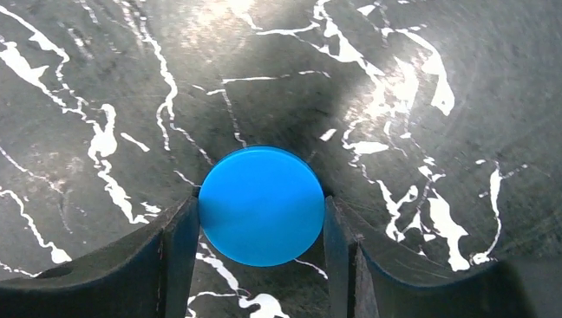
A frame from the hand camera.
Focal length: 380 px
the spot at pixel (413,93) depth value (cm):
13.9
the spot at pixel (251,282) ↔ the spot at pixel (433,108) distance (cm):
10.3
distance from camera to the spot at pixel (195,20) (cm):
13.2
